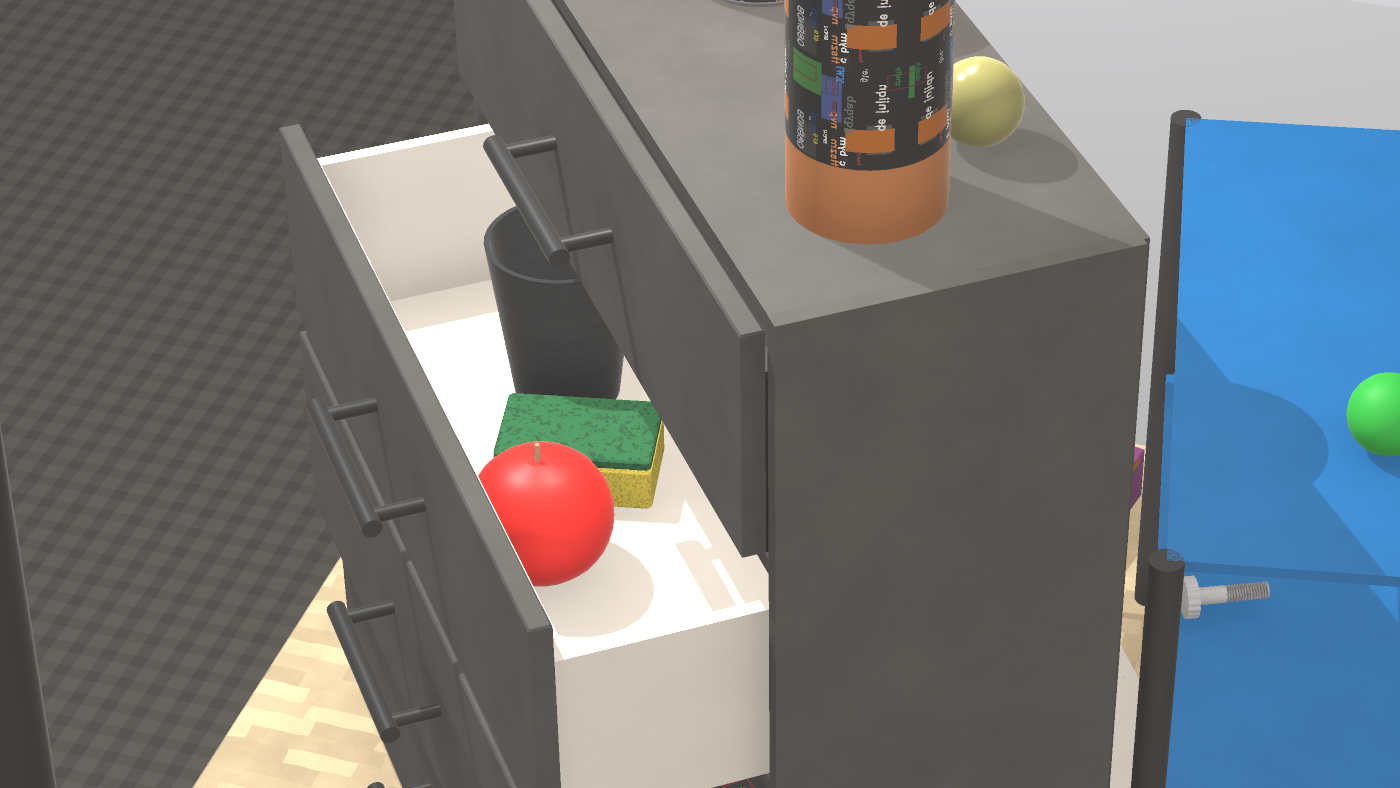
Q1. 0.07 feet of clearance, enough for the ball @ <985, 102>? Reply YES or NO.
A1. NO

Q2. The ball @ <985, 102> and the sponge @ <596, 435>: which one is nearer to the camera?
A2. The ball

